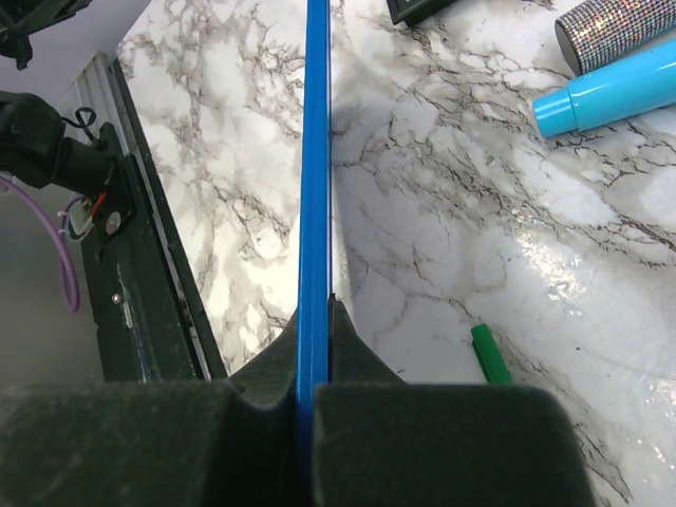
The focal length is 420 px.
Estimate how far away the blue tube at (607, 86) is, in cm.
23.7
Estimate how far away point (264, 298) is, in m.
0.359
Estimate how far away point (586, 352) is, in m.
0.227
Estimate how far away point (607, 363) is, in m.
0.220
